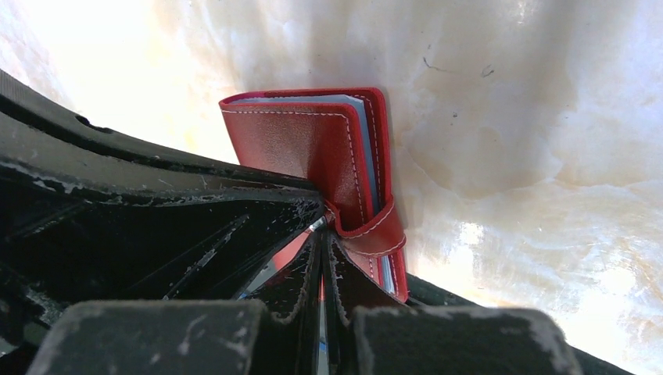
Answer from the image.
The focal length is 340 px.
Prompt: depth from camera for the wallet @ 301,152
[centimetres]
Response: 13.3cm

Prompt: Give me the depth of the spot at pixel 615,187. [centimetres]
Response: 9.1cm

Prompt: Estimate the distance between the camera and the spot at pixel 188,121. [centimetres]
Response: 20.0cm

Prompt: How far from the camera would you say the spot at pixel 417,314 is? [centimetres]
Response: 3.3cm

Prompt: Which is nearer to the camera, would you say: the spot at pixel 94,205 or the spot at pixel 456,140?
Response: The spot at pixel 94,205

Prompt: Is the spot at pixel 630,175 further away from the camera than the spot at pixel 297,94? (Y/N)
Response: N

Prompt: Distance between the wallet @ 301,152 and the spot at pixel 615,187 please
[centimetres]
Response: 10.0cm

